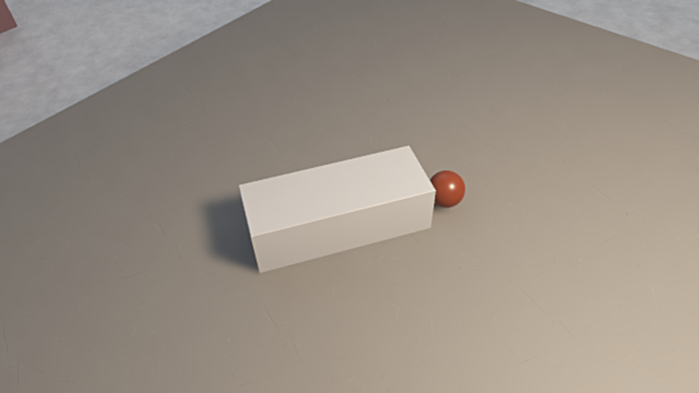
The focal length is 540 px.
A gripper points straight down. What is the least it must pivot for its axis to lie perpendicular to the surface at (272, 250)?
Approx. 90°.
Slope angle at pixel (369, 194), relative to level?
Approx. 0°.
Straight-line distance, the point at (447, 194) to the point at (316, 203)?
Approx. 15 cm.
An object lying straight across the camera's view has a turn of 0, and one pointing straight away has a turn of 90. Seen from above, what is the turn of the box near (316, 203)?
Approx. 17°.
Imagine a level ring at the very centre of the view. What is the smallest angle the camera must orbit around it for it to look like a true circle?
Approx. 43°.
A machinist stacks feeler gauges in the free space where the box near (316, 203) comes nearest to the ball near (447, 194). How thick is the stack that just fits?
Approx. 1 cm.
